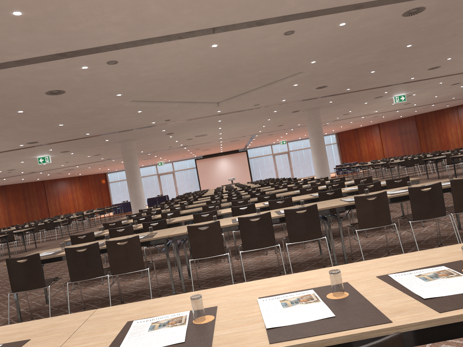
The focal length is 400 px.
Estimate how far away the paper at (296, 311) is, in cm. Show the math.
Opposite edges: (261, 314), (324, 302)
Physical size ≈ 29.0 cm
Size in pixels = √((324 − 261)² + (314 − 302)²) = 64 px
Depth = focal length × physical size ÷ size in pixels = 400 × 29.0 ÷ 64 = 181.2 cm
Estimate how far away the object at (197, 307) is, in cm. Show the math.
Opposite edges: (195, 294), (200, 323)
Physical size ≈ 13.7 cm
Size in pixels = √((200 − 195)² + (323 − 294)²) = 29 px
Depth = focal length × physical size ÷ size in pixels = 400 × 13.7 ÷ 29 = 189.0 cm
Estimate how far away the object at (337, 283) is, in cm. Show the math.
Opposite edges: (334, 269), (339, 296)
Physical size ≈ 12.9 cm
Size in pixels = √((339 − 334)² + (296 − 269)²) = 27 px
Depth = focal length × physical size ÷ size in pixels = 400 × 12.9 ÷ 27 = 191.1 cm
